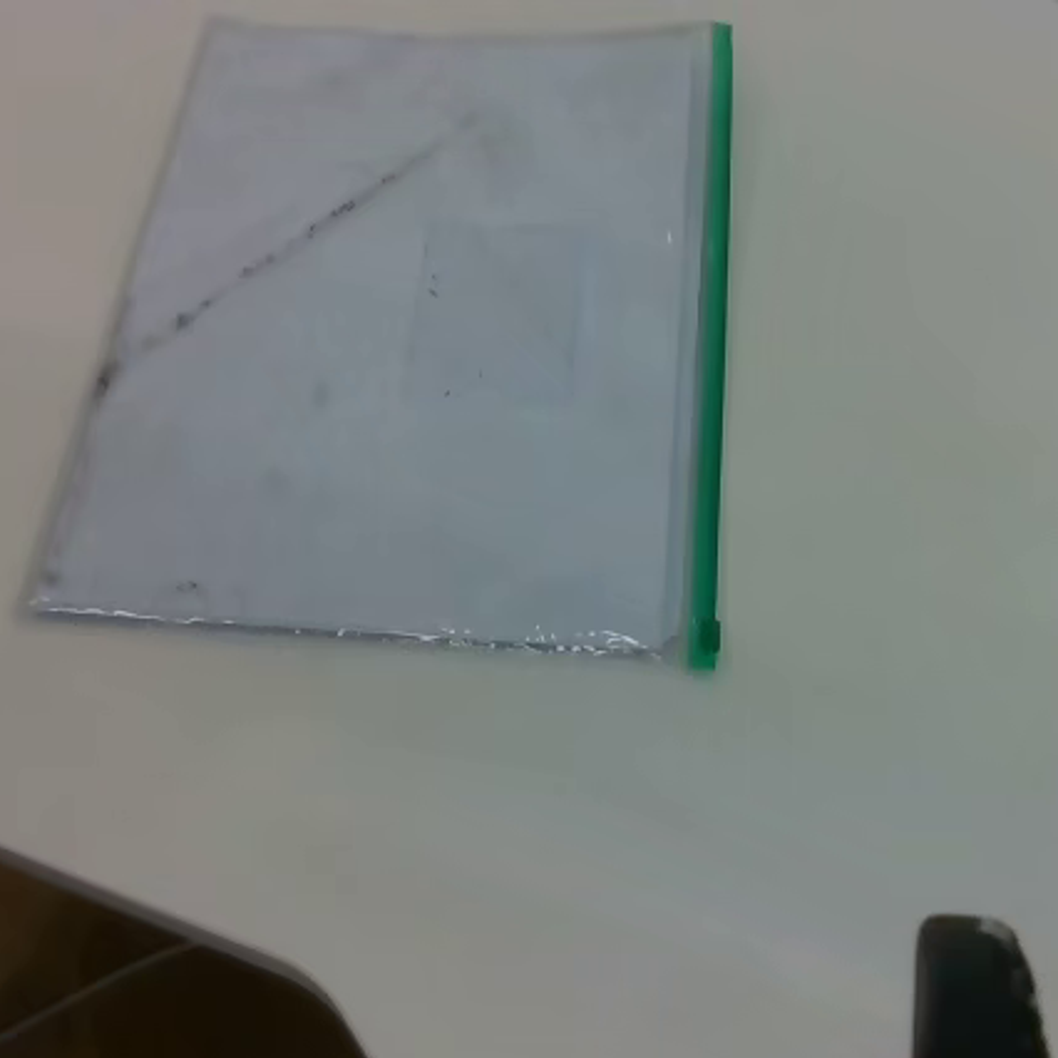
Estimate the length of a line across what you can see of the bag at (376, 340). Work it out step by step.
True span ≈ 23.6 cm
Opposite edges: (111, 334), (724, 348)
Span in pixels = √((724 - 111)² + (348 - 334)²) = 613 px
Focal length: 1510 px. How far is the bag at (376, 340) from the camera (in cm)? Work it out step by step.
Distance from the camera = focal length × true span / span in pixels = 1510 × 23.6 / 613 = 58.1 cm
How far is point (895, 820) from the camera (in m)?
0.506
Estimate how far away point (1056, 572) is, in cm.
56.3
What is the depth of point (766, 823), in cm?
50.1
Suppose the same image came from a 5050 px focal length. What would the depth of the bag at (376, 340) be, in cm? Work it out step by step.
Distance from the camera = focal length × true span / span in pixels = 5050 × 23.6 / 613 = 194.4 cm
